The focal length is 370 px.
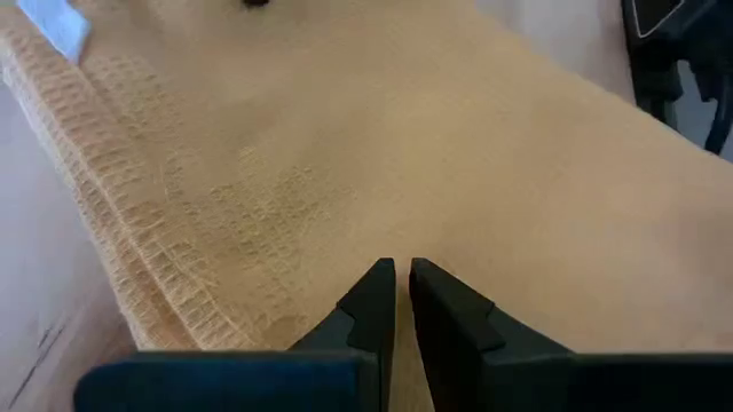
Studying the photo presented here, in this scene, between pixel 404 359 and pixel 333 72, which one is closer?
pixel 404 359

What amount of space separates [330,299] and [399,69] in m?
0.11

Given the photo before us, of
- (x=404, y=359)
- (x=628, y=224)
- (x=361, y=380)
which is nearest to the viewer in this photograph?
(x=361, y=380)

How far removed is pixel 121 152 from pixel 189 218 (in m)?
0.03

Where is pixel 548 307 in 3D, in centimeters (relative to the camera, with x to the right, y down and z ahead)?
(6.1, 3.3, 12.5)

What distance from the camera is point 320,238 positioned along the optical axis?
13.1cm

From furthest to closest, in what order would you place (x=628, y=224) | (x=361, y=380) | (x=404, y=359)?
(x=628, y=224), (x=404, y=359), (x=361, y=380)

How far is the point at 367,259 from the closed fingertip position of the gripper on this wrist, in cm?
2.2

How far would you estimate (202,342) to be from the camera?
4.05 inches

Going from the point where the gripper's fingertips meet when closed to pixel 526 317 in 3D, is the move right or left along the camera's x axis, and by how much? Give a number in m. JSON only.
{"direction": "right", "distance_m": 0.041}

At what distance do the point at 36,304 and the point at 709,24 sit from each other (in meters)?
0.30

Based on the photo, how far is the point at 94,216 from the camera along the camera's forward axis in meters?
0.12

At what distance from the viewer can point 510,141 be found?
15.9cm

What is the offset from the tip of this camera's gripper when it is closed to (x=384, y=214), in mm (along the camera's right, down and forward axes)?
(-5, -17, 27)

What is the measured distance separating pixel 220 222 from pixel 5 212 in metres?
0.08

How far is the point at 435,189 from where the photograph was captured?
144 mm

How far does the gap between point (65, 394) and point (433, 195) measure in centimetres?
13.7

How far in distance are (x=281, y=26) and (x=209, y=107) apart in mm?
55

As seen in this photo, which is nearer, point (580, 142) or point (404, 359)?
point (404, 359)

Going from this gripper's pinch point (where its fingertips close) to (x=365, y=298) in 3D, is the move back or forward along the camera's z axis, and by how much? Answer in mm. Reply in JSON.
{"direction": "back", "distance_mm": 32}

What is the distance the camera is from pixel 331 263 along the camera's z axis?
0.415 feet

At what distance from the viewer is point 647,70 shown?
0.634 feet

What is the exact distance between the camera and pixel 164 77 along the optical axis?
0.469 feet

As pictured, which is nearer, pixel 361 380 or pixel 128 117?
pixel 361 380

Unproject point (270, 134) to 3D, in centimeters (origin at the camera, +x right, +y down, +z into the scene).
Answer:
(-3.9, -2.9, 14.5)

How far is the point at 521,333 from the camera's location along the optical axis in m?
0.06

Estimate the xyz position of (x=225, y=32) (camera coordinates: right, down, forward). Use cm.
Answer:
(-6.3, -7.7, 16.1)
